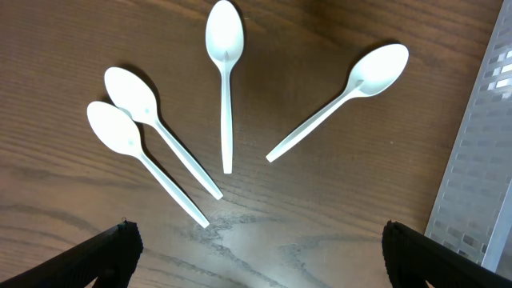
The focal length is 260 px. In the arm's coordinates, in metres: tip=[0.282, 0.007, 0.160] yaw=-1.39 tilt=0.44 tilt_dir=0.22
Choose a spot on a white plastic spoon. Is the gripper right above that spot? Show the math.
White plastic spoon: pixel (225, 30)
Where the gripper would land: (260, 175)
Gap right in the picture ≈ -0.036 m
Gap up in the picture ≈ 0.142 m
Picture right, in the arm's axes = (cos(yaw), sin(yaw)) = (cos(-1.39), sin(-1.39)) = (0.180, -0.984)
Picture up, in the arm's axes = (-sin(yaw), cos(yaw)) = (0.984, 0.180)
Move = gap right × picture right + gap up × picture up = -0.036 × (0.180, -0.984) + 0.142 × (0.984, 0.180) = (0.133, 0.061) m
Target = tip + move = (0.282, 0.007) + (0.133, 0.061) = (0.415, 0.068) m
Length of the move = √(0.133² + 0.061²) = 0.146 m
Lined up (within 0.02 m)? 0.146 ≥ 0.02, so no
